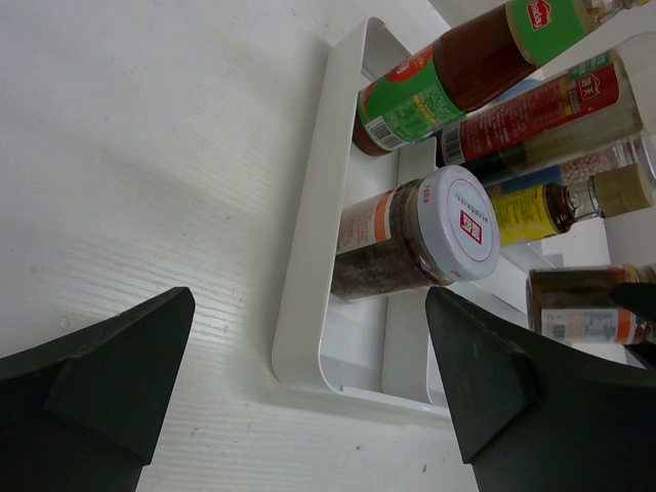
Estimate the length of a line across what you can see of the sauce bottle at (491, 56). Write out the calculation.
True size ≈ 4.6 cm
Endpoints: (469, 21), (511, 87)
Size in the image = √((511 - 469)² + (87 - 21)²) = 78 px
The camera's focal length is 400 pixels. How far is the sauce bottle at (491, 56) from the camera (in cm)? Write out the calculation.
Depth = focal length × true size / size in the image = 400 × 4.6 / 78 = 23.6 cm
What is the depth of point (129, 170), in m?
0.195
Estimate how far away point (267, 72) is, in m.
0.269
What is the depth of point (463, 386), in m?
0.111
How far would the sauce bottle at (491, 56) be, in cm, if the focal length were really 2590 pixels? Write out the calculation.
Depth = focal length × true size / size in the image = 2590 × 4.6 / 78 = 152.7 cm
